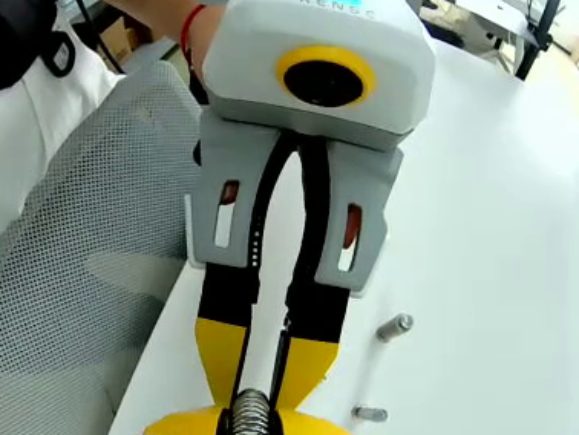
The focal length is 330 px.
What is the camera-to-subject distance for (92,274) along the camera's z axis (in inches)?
9.82

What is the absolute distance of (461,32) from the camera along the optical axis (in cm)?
206.8

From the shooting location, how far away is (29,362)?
0.182m

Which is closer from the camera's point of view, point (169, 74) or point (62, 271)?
point (62, 271)

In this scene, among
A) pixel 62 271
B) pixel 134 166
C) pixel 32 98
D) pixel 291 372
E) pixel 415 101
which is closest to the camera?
pixel 415 101

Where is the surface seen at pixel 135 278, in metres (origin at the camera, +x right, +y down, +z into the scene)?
(-0.151, 0.058, 0.291)

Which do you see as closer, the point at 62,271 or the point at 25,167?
the point at 25,167

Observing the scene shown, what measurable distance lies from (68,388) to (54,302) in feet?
0.267

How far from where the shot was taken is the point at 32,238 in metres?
0.200

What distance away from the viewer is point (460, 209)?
14.37 inches

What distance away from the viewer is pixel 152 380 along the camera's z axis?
249 mm

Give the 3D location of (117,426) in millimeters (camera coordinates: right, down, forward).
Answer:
(-154, 191, 222)

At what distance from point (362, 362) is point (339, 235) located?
0.198 m

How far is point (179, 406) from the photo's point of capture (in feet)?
0.786

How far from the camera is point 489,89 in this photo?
520mm

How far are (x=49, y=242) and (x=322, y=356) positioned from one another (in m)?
0.234

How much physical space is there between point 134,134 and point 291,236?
18.6cm

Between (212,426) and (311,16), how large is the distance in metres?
0.113

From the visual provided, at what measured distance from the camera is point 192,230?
11.9 cm

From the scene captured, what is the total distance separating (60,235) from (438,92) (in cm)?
56.8

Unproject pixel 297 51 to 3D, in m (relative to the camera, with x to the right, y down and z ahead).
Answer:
(0.003, -0.040, 0.071)

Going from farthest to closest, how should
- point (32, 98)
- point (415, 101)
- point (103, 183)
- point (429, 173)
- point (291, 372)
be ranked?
point (429, 173) → point (103, 183) → point (32, 98) → point (291, 372) → point (415, 101)
